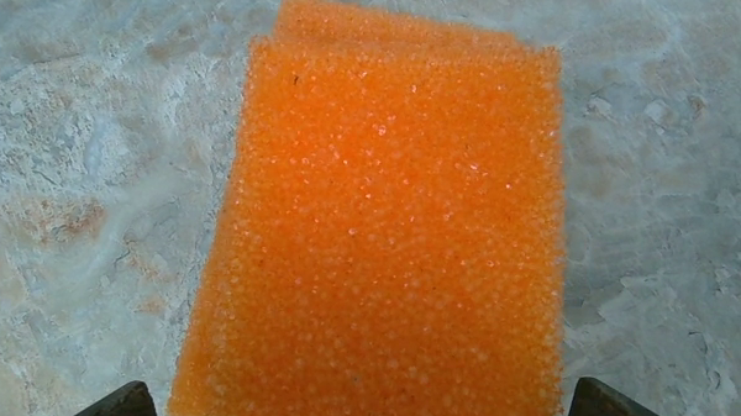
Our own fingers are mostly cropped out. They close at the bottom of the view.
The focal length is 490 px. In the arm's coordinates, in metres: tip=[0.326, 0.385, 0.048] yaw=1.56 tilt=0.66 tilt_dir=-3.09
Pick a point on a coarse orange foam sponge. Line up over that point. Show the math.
Coarse orange foam sponge: pixel (369, 366)
Spot straight below the gripper: (362, 406)
Error right in the image ≈ 0.002 m
Error up in the image ≈ 0.008 m
Image right, in the arm's axes = (cos(yaw), sin(yaw)) = (cos(1.56), sin(1.56)) = (0.011, 1.000)
Image up, in the arm's axes = (-sin(yaw), cos(yaw)) = (-1.000, 0.011)
Move = error right · image right + error up · image up = 0.002 · (0.011, 1.000) + 0.008 · (-1.000, 0.011) = (-0.008, 0.002) m
Goal = tip + move = (0.326, 0.385) + (-0.008, 0.002) = (0.318, 0.387) m
Distance to move = √((-0.008)² + 0.002²) = 0.008 m
Lined up before the move (within 0.02 m)? 0.008 < 0.02, so yes
